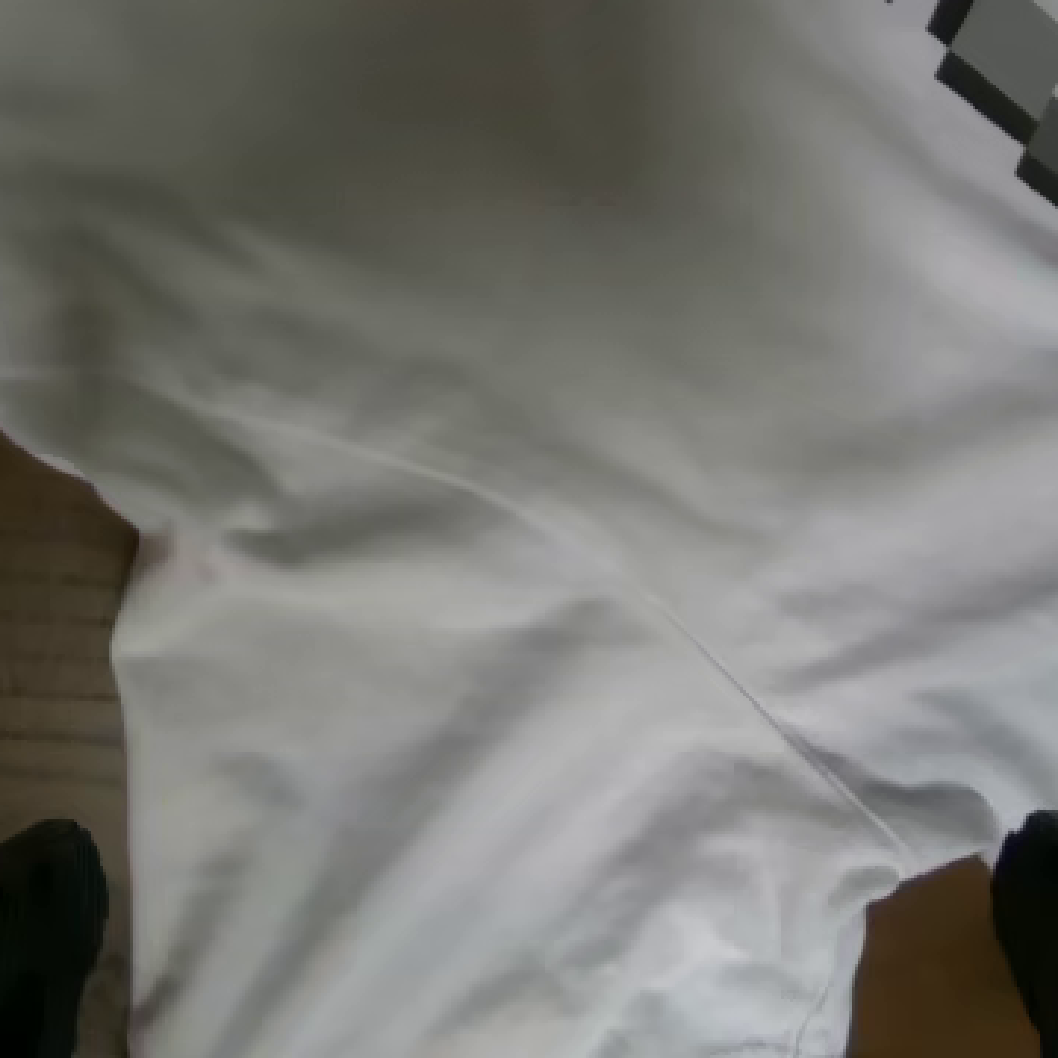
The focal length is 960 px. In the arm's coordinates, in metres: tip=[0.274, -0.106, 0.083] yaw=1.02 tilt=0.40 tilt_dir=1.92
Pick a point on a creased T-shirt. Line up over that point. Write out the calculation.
Creased T-shirt: at (764, 405)
Where the gripper would land: (425, 633)
Offset right in the picture ≈ 0.068 m
Offset up in the picture ≈ 0.043 m
Picture right, in the arm's axes = (cos(yaw), sin(yaw)) = (cos(1.02), sin(1.02)) = (0.523, 0.852)
Picture up, in the arm's axes = (-sin(yaw), cos(yaw)) = (-0.852, 0.523)
Move = offset right × picture right + offset up × picture up = 0.068 × (0.523, 0.852) + 0.043 × (-0.852, 0.523) = (-0.001, 0.080) m
New position = tip + move = (0.274, -0.106) + (-0.001, 0.080) = (0.273, -0.026) m
Distance to move = √((-0.001)² + 0.080²) = 0.080 m
Lined up to begin with (within 0.02 m)? 0.080 ≥ 0.02, so no
